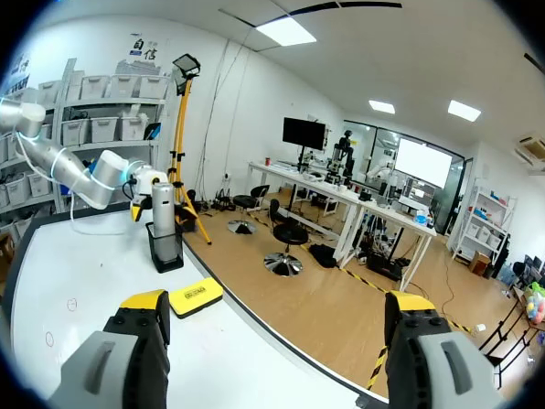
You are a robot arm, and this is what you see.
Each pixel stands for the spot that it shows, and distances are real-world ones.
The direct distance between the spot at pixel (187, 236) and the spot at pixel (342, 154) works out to 10.3 ft.
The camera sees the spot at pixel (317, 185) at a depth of 6.5 ft.
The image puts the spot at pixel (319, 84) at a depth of 11.9 ft.
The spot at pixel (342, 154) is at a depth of 11.7 ft.
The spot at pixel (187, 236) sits 6.3 ft from the camera.
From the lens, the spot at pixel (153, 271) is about 1.2 ft away.
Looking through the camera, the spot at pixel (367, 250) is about 7.3 ft away.
